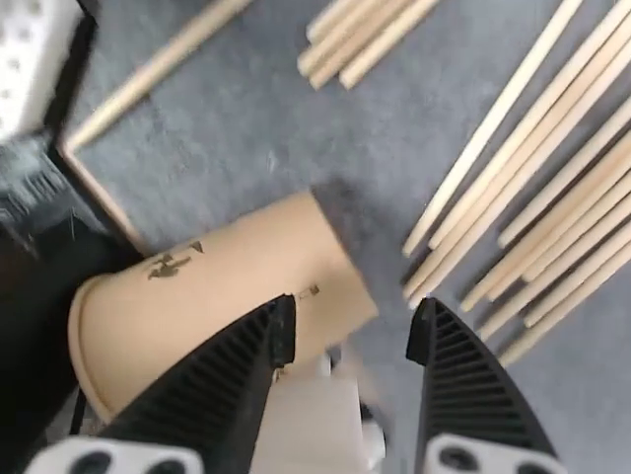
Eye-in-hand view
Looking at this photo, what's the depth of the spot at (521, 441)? 7.9 centimeters
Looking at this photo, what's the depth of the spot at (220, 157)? 17.8 centimeters
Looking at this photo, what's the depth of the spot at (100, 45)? 16.2 centimeters
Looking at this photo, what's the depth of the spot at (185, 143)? 17.5 centimeters
